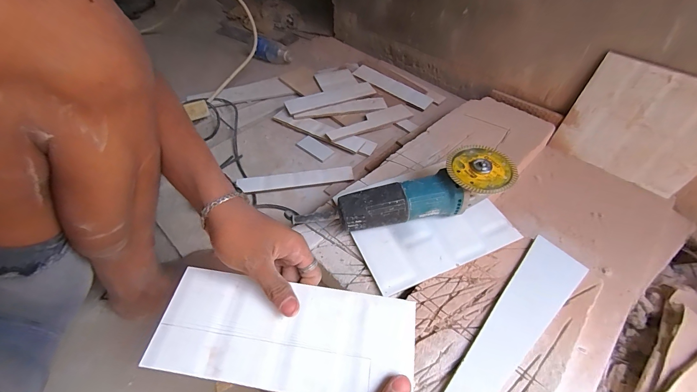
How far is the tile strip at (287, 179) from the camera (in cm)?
66.4
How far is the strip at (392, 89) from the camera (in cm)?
88.0
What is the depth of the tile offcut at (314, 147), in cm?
73.8
